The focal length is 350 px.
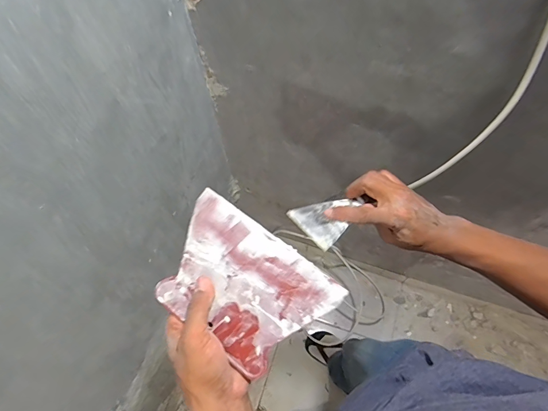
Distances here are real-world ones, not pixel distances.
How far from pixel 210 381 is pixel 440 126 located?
594 millimetres

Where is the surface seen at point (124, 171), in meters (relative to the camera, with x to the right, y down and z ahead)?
(-0.247, -0.057, 0.584)

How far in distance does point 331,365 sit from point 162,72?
110.0cm

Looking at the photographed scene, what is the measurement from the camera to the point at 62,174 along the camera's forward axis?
1.495 ft

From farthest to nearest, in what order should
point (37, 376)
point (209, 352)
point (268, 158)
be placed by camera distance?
1. point (268, 158)
2. point (37, 376)
3. point (209, 352)

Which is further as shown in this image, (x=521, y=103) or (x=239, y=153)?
(x=239, y=153)

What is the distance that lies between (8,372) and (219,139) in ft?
2.165

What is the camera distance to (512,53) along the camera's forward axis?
1.583ft

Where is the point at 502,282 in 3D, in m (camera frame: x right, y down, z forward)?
(0.272, 0.092, 0.419)

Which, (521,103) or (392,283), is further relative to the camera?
(392,283)

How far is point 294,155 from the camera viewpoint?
0.904m

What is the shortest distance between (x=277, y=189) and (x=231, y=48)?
1.713ft

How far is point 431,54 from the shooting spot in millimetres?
530

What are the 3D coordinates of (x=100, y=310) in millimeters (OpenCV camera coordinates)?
(-312, 190, 635)

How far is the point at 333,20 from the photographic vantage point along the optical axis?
542mm

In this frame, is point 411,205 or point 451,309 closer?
point 411,205

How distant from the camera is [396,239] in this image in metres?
0.444

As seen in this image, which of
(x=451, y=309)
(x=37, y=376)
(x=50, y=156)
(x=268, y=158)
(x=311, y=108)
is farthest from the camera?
(x=451, y=309)

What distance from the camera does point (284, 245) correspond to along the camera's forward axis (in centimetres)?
34.4

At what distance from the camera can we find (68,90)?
16.73 inches

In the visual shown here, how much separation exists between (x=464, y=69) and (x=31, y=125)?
587 millimetres

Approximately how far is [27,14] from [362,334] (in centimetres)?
136.7

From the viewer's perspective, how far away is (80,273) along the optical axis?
1.793 ft
